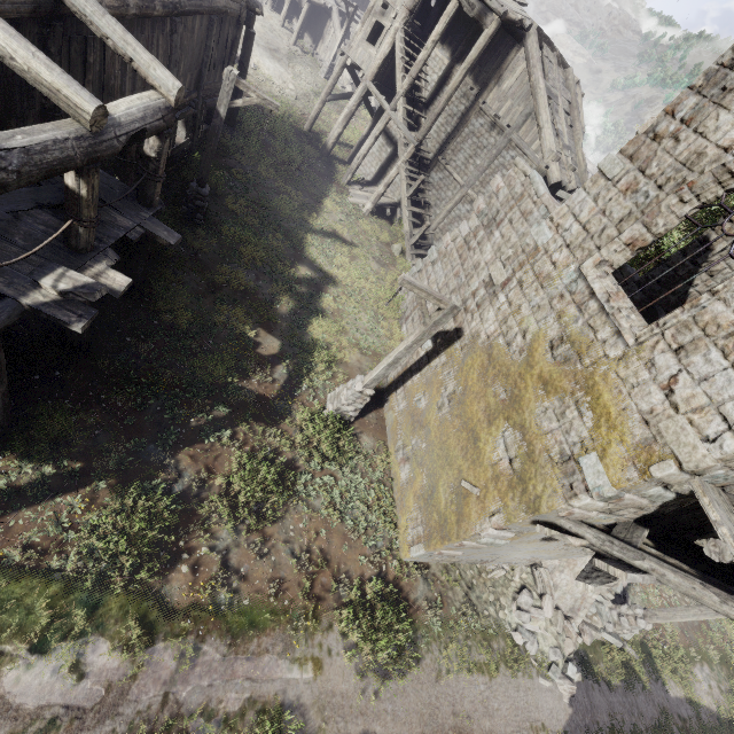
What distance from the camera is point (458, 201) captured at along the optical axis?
19094 mm

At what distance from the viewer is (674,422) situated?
17.1 ft

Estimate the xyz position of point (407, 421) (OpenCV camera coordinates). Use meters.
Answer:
(1.19, 1.60, 10.77)

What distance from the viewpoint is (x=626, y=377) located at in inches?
236

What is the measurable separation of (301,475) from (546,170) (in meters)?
16.5

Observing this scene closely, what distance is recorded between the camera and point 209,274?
1189cm

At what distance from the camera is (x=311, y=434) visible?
1013 centimetres

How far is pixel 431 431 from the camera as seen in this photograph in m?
9.71

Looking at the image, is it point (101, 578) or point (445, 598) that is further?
point (445, 598)

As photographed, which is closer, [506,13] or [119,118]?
[119,118]

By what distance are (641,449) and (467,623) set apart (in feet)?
21.4

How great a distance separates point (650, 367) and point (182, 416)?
31.3 feet

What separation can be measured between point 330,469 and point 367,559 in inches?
92.9

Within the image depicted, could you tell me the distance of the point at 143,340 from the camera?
31.0ft

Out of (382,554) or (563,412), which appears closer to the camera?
(563,412)

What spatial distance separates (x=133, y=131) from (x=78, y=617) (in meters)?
8.09

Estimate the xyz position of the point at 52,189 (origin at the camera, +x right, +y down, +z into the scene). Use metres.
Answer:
(-6.08, -3.42, 7.09)

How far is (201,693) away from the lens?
19.9 ft

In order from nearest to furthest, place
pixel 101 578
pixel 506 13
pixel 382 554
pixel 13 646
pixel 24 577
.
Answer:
pixel 13 646 → pixel 24 577 → pixel 101 578 → pixel 382 554 → pixel 506 13

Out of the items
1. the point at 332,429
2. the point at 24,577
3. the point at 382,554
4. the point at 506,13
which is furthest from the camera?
the point at 506,13

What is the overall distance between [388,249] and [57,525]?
57.1 feet

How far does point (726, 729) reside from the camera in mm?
10969

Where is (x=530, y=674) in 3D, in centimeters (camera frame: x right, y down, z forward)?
(401, 755, 900)
